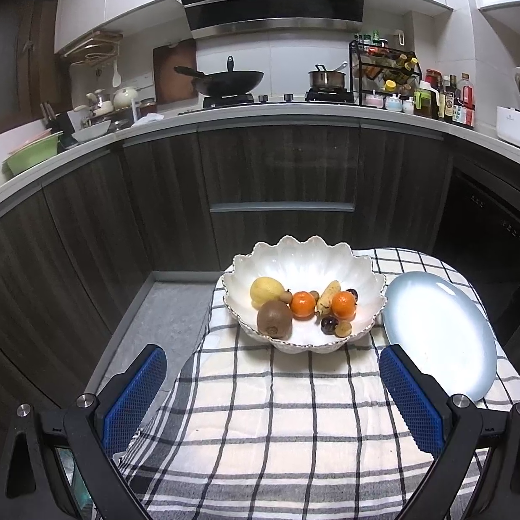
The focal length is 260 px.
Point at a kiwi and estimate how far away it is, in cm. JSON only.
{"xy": [274, 318], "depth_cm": 39.4}
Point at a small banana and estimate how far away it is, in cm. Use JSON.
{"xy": [327, 297], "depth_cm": 45.3}
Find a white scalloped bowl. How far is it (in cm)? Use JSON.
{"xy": [305, 261], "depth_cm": 55.9}
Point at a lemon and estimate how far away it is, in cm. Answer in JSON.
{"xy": [264, 291], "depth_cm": 44.6}
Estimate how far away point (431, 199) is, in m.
0.93
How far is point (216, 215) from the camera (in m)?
1.06
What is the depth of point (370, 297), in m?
0.45
